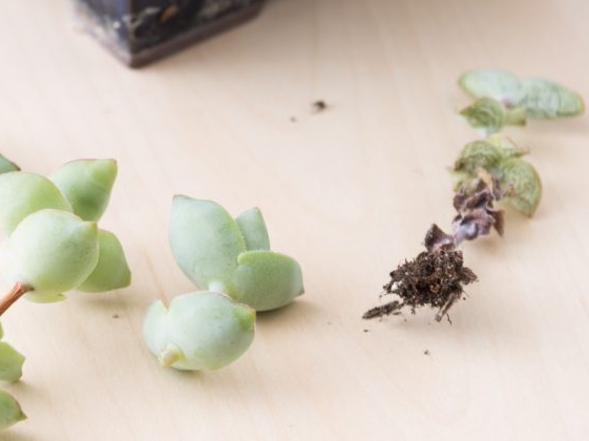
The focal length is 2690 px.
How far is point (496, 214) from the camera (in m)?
0.56
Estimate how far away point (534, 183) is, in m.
0.57
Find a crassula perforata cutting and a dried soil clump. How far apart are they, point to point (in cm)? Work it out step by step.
Crassula perforata cutting: pixel (30, 272), depth ~ 52.1 cm
Dried soil clump: pixel (425, 282), depth ~ 54.3 cm
Offset across the image ~ 7.9 cm
Depth offset = 54.3 - 52.1 = 2.2 cm
Total distance = sqrt(offset across the image**2 + depth offset**2) = sqrt(7.9**2 + 2.2**2) = 8.2 cm
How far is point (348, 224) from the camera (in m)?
0.57
